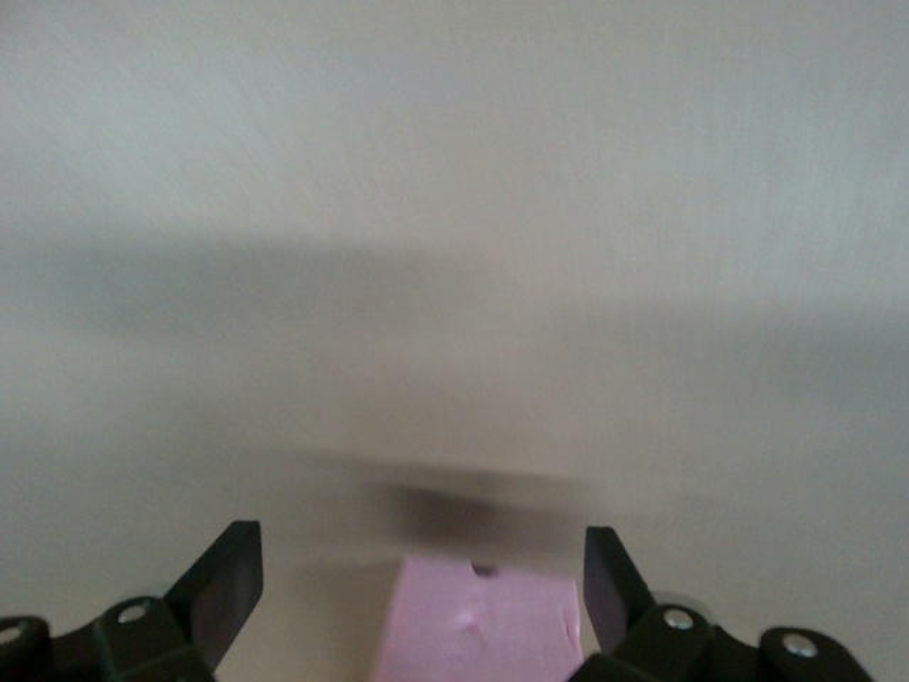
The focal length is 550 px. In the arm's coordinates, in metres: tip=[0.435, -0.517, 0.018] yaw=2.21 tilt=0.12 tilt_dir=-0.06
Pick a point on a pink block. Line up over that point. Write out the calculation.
Pink block: at (462, 625)
Where the gripper would land: (435, 510)
Error right in the image: about 0.011 m
Error up in the image: about -0.022 m
Image right, in the arm's axes = (cos(yaw), sin(yaw)) = (cos(2.21), sin(2.21)) = (-0.597, 0.803)
Image up, in the arm's axes = (-sin(yaw), cos(yaw)) = (-0.803, -0.597)
Move = error right * image right + error up * image up = 0.011 * (-0.597, 0.803) + (-0.022) * (-0.803, -0.597) = (0.011, 0.022) m
Goal = tip + move = (0.435, -0.517) + (0.011, 0.022) = (0.446, -0.495) m
Length of the move = sqrt(0.011^2 + 0.022^2) = 0.025 m
Lined up to begin with (within 0.02 m)? 0.025 >= 0.02, so no
